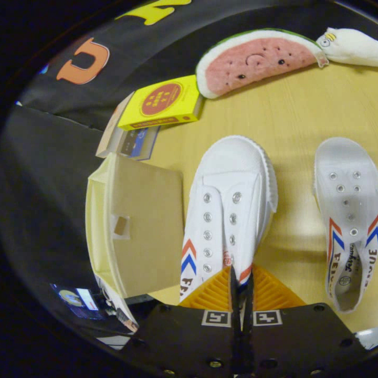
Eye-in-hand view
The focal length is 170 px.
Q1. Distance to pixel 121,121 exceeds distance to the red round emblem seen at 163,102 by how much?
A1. Approximately 6.3 centimeters.

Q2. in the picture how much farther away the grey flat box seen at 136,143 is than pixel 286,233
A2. Approximately 30.6 centimeters.

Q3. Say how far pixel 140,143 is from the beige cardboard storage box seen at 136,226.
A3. Approximately 32.2 centimeters.

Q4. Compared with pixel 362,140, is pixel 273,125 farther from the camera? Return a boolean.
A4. True

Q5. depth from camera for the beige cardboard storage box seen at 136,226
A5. Approximately 26.3 centimeters.

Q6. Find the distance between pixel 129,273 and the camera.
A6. Approximately 22.6 centimeters.

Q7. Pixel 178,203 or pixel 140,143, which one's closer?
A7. Pixel 178,203.

